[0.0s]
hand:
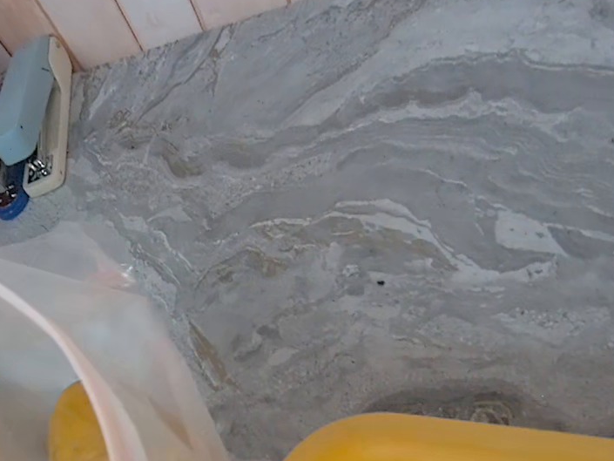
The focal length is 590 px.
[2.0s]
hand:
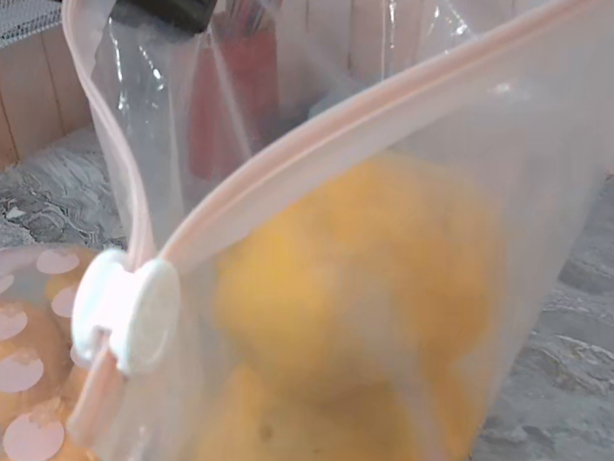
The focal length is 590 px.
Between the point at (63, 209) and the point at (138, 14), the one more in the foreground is the point at (138, 14).
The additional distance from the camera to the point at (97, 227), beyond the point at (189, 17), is 13 in.
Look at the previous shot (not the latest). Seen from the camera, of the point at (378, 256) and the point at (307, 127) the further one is the point at (307, 127).
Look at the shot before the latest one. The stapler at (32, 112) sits 19 in from the camera.
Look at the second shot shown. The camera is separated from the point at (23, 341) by 10 in.
